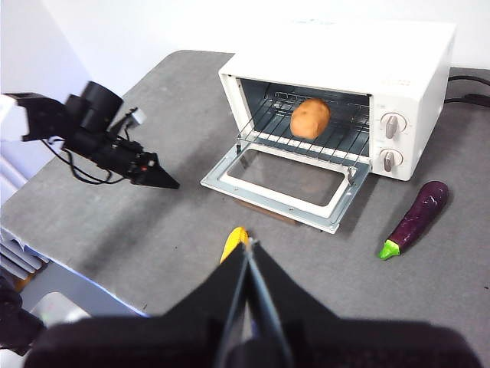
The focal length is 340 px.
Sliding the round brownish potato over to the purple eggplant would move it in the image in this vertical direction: down.
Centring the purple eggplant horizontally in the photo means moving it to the left.
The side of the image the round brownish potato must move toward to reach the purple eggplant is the right.
